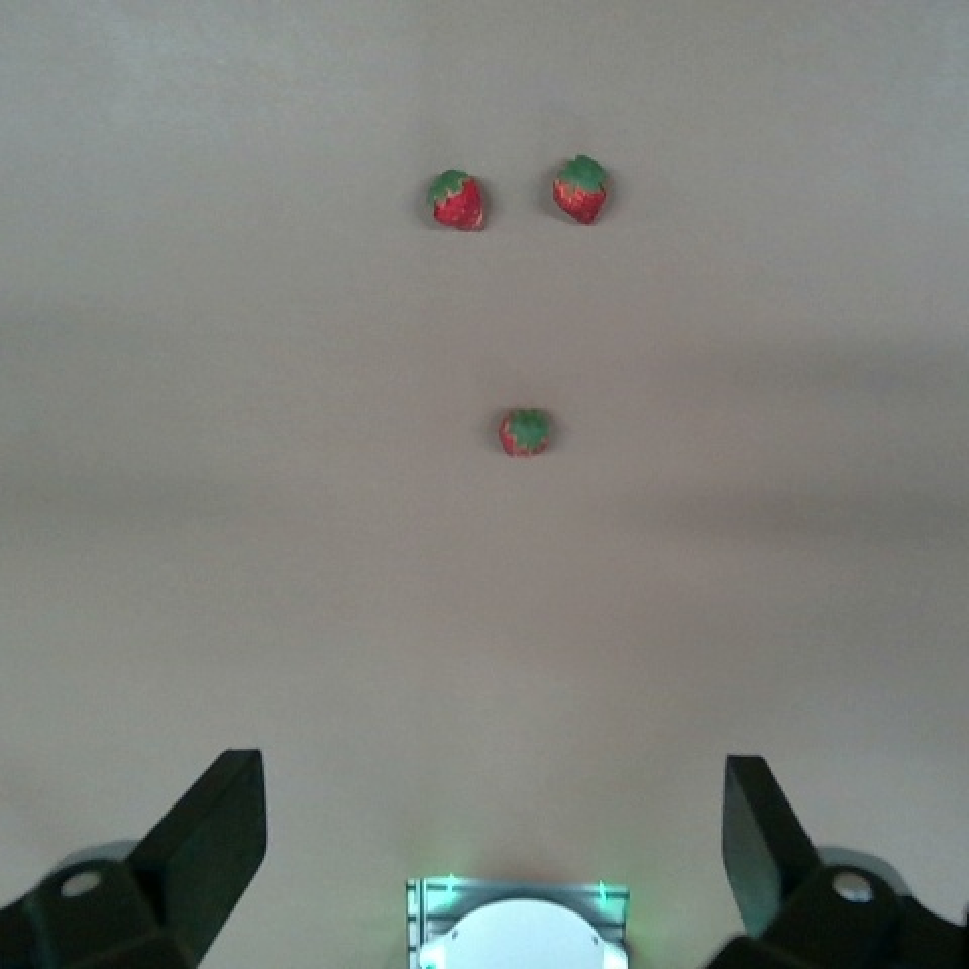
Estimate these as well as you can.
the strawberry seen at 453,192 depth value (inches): 17.5
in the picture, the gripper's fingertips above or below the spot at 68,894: above
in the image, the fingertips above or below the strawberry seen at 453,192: below
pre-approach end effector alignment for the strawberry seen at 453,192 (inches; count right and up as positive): (-1.7, 7.6)
